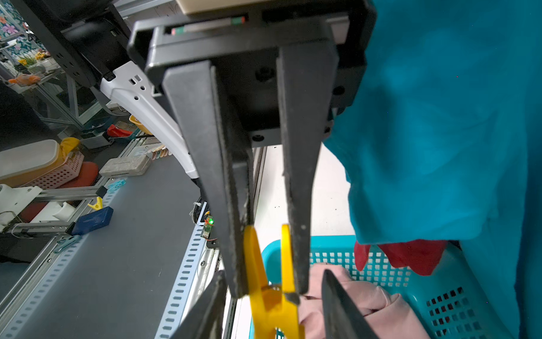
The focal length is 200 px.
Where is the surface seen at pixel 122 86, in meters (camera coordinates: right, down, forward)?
(-0.223, -0.116, 0.299)

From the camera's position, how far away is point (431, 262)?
0.726ft

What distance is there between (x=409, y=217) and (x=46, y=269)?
787mm

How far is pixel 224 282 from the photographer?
82 millimetres

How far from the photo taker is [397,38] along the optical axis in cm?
9.7

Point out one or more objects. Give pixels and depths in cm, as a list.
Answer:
- small yellow plastic clothespin (274, 311): 7.5 cm

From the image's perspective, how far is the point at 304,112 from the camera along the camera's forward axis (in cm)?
6.7

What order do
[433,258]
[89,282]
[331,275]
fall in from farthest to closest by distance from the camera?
[89,282]
[433,258]
[331,275]

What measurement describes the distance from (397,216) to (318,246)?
0.605 feet

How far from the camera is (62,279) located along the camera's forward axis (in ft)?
1.58

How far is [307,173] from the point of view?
68mm

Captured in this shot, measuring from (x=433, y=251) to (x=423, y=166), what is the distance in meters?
0.16

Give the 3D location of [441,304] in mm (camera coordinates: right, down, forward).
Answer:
(226, 167, 266)

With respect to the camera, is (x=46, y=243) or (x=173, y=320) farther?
(x=46, y=243)

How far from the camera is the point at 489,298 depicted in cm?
20.1

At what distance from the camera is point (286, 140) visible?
2.67 inches

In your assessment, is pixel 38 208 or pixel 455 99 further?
pixel 38 208

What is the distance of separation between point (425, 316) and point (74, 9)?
59.1 centimetres
